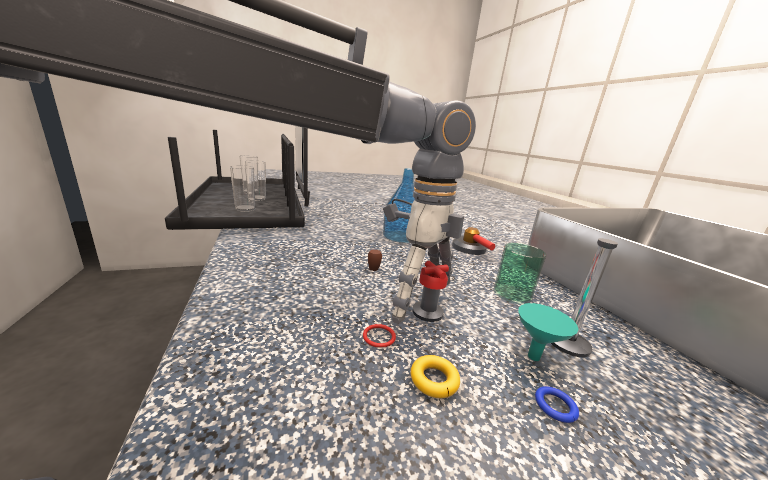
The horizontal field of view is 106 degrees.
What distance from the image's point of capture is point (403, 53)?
2.258m

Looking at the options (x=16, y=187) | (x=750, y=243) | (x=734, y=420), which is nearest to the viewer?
(x=734, y=420)

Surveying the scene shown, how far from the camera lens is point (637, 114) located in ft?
4.147

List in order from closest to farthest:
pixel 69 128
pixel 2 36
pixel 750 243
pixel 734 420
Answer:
pixel 2 36, pixel 734 420, pixel 750 243, pixel 69 128

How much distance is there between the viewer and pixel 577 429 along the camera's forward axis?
309 millimetres

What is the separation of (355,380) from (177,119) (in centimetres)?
229.6

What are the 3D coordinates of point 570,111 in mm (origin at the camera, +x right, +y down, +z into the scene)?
(993, -684, 1546)

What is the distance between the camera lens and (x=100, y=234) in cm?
201.8

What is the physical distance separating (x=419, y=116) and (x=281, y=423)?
354mm

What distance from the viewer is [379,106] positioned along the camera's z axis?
0.308 metres

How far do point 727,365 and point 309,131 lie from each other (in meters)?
2.338

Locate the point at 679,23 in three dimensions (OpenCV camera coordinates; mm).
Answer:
(1144, -838, 1124)

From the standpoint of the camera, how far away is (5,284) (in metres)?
1.500

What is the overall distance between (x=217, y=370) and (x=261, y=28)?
2288 mm

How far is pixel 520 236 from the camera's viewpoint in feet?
3.088

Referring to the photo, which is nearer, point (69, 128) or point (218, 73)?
point (218, 73)

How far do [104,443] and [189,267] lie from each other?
4.695ft

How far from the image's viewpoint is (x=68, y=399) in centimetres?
117.9

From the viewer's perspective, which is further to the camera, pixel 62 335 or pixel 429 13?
pixel 429 13

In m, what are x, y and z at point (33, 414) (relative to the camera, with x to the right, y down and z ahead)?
(-1.340, 0.667, 1.110)

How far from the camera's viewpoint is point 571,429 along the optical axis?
12.13 inches

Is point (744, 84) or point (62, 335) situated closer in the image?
point (744, 84)

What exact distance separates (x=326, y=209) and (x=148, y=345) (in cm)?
128.0
